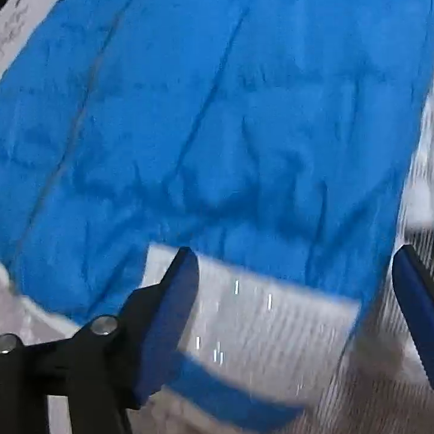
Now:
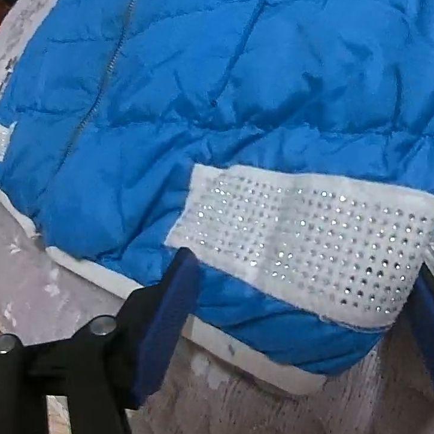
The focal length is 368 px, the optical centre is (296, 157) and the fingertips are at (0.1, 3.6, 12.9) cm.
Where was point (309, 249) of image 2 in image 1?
[242, 339]
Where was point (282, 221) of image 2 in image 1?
[221, 310]
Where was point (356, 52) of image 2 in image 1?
[290, 159]
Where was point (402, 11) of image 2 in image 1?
[336, 119]
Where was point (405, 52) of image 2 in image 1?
[334, 164]
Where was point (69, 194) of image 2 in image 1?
[39, 252]
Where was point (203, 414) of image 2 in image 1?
out of view
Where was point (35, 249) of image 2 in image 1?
[9, 295]
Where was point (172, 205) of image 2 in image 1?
[130, 279]
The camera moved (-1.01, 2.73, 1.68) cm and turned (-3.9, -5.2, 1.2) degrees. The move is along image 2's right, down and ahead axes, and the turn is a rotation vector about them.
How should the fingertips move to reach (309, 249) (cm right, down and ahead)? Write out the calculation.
Match in image 1: (242, 339)
Lens distortion: too large to triangulate
Depth by eye ≈ 10.2 cm
Right of the camera = (x - centre x) * depth / focal length = (309 - 296) * 10.2 / 368 = 0.4 cm
Down from the camera = (y - centre y) * depth / focal length = (249 - 157) * 10.2 / 368 = 2.5 cm
From the fingertips = (right, down, depth) - fingertips = (0.4, 2.5, 10.2) - (0.1, 3.6, 12.9) = (0.3, -1.1, -2.7) cm
Between the fingers? maybe
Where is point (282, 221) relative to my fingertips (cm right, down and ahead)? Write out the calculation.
Match in image 1: (221, 310)
Lens distortion: too large to triangulate
Depth by eye ≈ 11.2 cm
Right of the camera = (x - centre x) * depth / focal length = (282 - 296) * 11.2 / 368 = -0.4 cm
Down from the camera = (y - centre y) * depth / focal length = (221 - 157) * 11.2 / 368 = 1.9 cm
From the fingertips = (right, down, depth) - fingertips = (-0.4, 1.9, 11.2) - (0.1, 3.6, 12.9) = (-0.5, -1.7, -1.7) cm
Between the fingers? no
